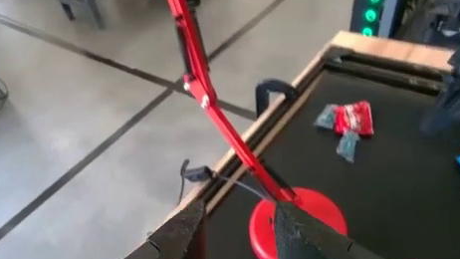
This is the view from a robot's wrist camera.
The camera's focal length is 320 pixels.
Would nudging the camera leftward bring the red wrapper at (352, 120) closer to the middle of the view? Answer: no
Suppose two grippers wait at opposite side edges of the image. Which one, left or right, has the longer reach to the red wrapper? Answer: left
